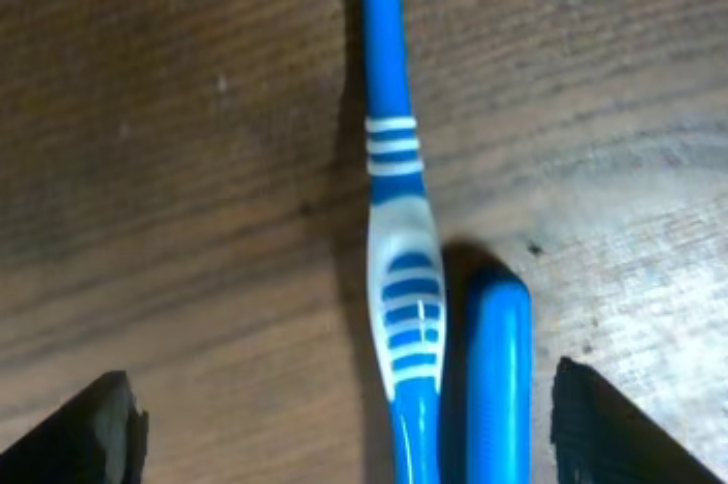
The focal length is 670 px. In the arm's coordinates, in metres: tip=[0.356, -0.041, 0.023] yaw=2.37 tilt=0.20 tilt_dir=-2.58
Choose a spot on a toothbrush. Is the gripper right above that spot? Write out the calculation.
Toothbrush: at (406, 280)
Spot straight below the gripper: (310, 308)
Error right in the picture ≈ 0.015 m
Error up in the picture ≈ 0.010 m
Picture right, in the arm's axes = (cos(yaw), sin(yaw)) = (cos(2.37), sin(2.37)) = (-0.717, 0.697)
Picture up, in the arm's axes = (-sin(yaw), cos(yaw)) = (-0.697, -0.717)
Move = error right × picture right + error up × picture up = 0.015 × (-0.717, 0.697) + 0.010 × (-0.697, -0.717) = (-0.018, 0.003) m
Goal = tip + move = (0.356, -0.041) + (-0.018, 0.003) = (0.338, -0.038) m
Distance to move = √((-0.018)² + 0.003²) = 0.018 m
Lined up (within 0.02 m)? 0.018 < 0.02, so yes
